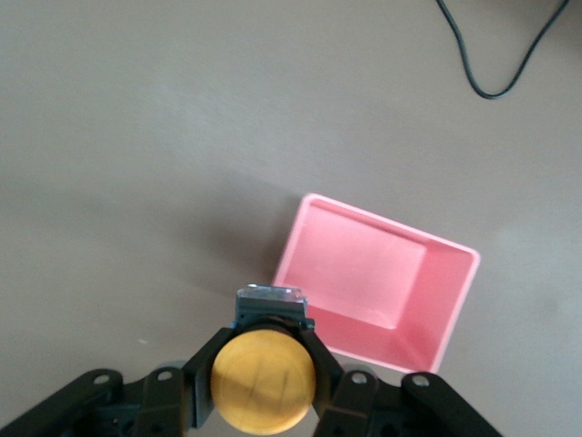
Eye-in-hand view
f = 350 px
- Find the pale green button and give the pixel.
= pale green button not visible
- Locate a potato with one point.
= can't see any potato
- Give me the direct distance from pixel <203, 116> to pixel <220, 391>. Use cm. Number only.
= 24.5
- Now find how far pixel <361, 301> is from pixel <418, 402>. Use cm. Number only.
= 23.7
